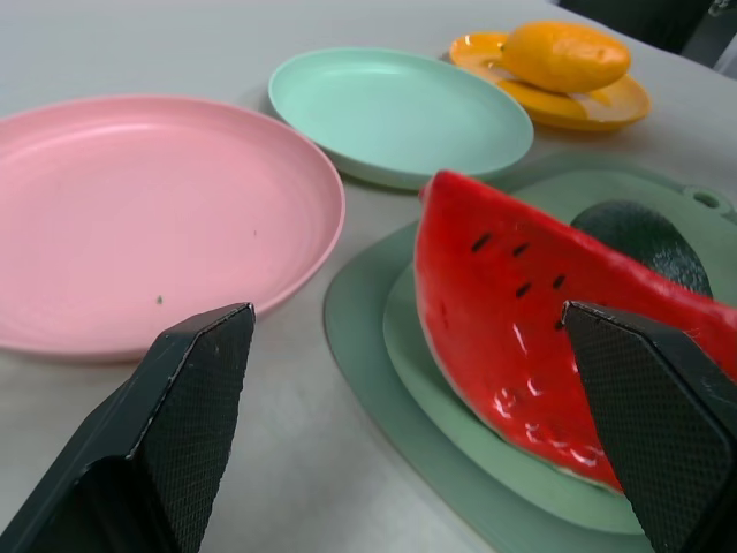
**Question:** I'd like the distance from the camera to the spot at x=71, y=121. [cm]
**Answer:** 25.4 centimeters

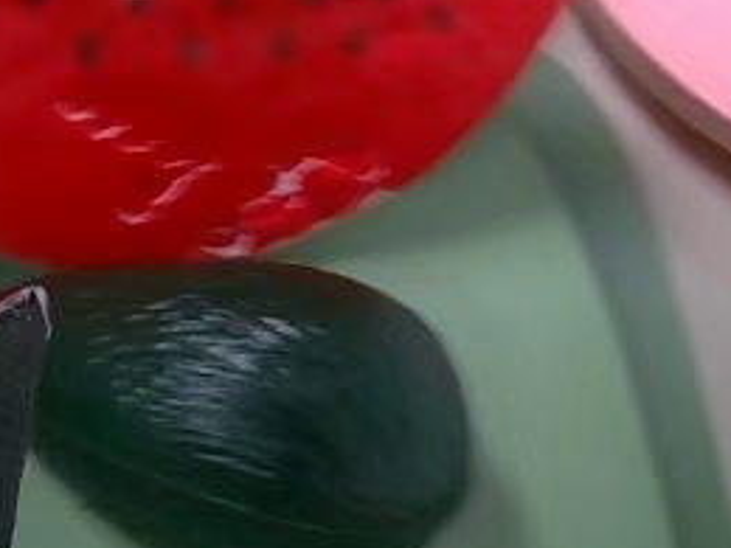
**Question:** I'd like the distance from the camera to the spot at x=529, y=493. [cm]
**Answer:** 22.2 centimeters

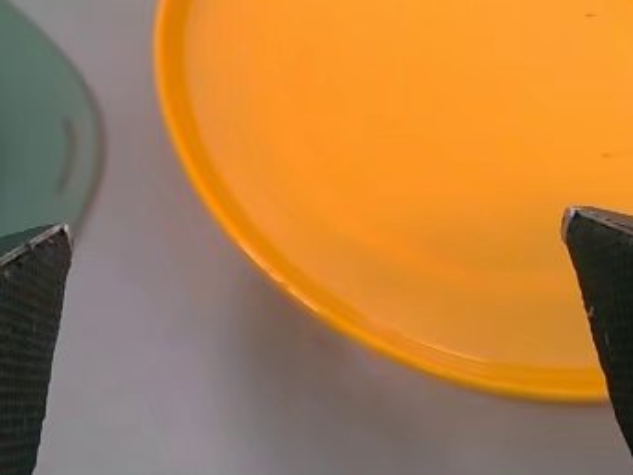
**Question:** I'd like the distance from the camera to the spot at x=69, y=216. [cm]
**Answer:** 18.3 centimeters

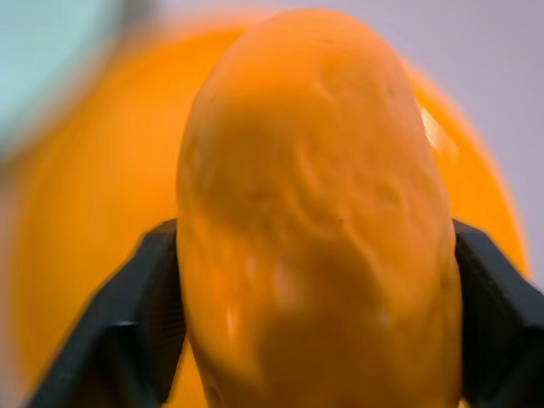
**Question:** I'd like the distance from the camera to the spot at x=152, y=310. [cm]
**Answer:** 6.0 centimeters

